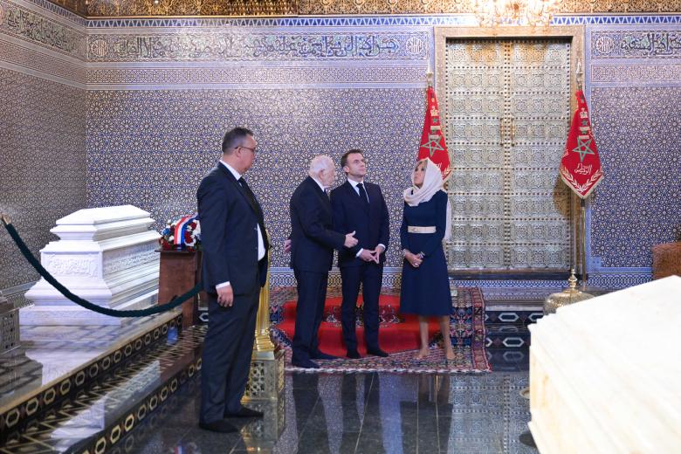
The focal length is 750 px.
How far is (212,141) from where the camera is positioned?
8.12m

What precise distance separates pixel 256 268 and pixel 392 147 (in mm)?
4184

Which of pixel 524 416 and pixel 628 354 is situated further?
pixel 524 416

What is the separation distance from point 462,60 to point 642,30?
188 cm

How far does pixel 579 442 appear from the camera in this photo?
179 cm

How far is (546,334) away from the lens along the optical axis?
7.96 feet

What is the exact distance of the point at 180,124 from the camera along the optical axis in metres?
8.09

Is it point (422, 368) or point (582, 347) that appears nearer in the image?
point (582, 347)

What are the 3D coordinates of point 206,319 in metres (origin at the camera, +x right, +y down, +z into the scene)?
(-1.19, 0.82, 6.70)

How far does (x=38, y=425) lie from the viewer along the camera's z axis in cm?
371

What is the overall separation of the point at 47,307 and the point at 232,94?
3147mm

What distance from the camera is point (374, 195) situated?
19.3 ft

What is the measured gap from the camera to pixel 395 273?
8062 millimetres

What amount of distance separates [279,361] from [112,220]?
2.84 metres

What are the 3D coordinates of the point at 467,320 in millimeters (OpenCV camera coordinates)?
(1092, 807, 6469)

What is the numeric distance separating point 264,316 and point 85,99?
458cm

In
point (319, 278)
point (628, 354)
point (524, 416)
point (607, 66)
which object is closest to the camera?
point (628, 354)

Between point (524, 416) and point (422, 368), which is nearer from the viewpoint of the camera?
point (524, 416)

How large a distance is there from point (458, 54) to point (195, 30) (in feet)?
9.33

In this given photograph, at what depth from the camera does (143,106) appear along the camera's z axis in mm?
8125

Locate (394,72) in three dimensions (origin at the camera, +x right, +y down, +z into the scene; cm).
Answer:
(57, -164, 799)

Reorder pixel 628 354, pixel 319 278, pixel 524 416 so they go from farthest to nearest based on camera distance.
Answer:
pixel 319 278
pixel 524 416
pixel 628 354

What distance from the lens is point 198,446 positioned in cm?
380
